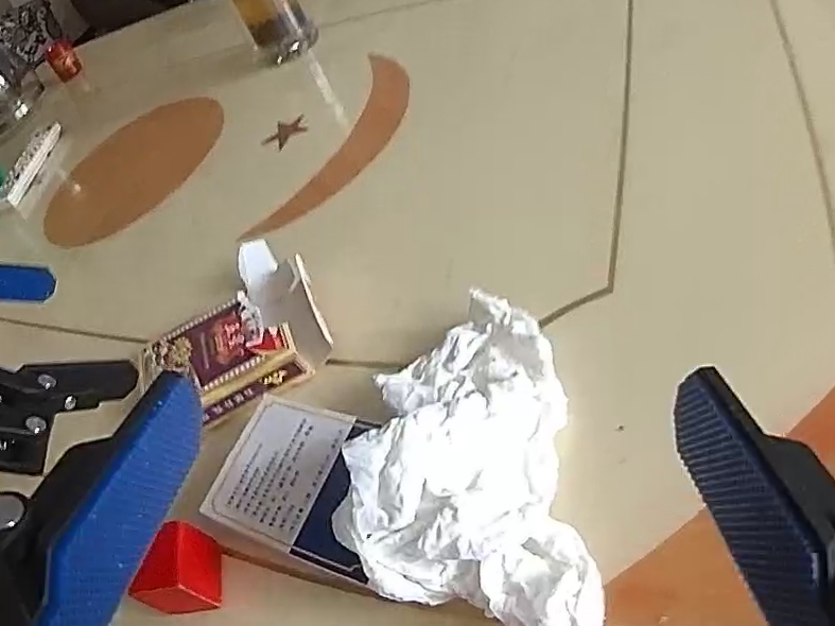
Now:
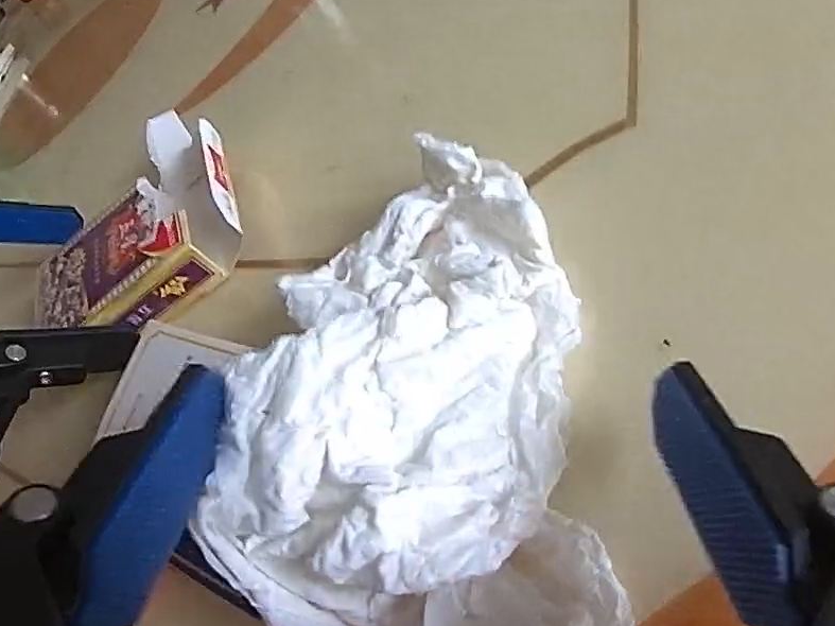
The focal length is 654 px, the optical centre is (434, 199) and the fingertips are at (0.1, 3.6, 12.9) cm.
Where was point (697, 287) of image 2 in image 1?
[642, 395]
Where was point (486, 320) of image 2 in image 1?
[510, 407]
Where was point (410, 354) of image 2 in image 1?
[466, 426]
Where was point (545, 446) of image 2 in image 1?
[545, 481]
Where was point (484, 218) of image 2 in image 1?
[511, 345]
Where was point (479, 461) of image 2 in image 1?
[508, 488]
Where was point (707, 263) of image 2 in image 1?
[649, 382]
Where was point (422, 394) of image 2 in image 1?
[475, 449]
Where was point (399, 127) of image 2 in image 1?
[446, 275]
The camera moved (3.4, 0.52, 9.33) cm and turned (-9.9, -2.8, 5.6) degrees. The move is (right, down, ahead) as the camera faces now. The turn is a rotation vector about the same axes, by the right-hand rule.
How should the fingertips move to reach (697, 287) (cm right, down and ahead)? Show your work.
Match in image 1: (642, 395)
Lens distortion: too large to triangulate
Depth by eye ≈ 13.8 cm
Right of the camera ≈ 5.9 cm
Down from the camera ≈ 2.0 cm
Offset = (right, down, depth) − fingertips = (5.9, 2.0, 13.8) − (0.1, 3.6, 12.9) = (5.8, -1.6, 0.9) cm
Would closing now pinch that exact spot? no
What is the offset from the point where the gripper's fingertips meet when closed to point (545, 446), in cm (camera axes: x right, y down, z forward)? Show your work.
Match in image 1: (545, 481)
Lens distortion: too large to triangulate
Depth by eye ≈ 11.9 cm
Right of the camera ≈ 2.1 cm
Down from the camera ≈ 4.8 cm
Offset = (right, down, depth) − fingertips = (2.1, 4.8, 11.9) − (0.1, 3.6, 12.9) = (2.0, 1.2, -1.0) cm
Would closing now pinch that exact spot? maybe
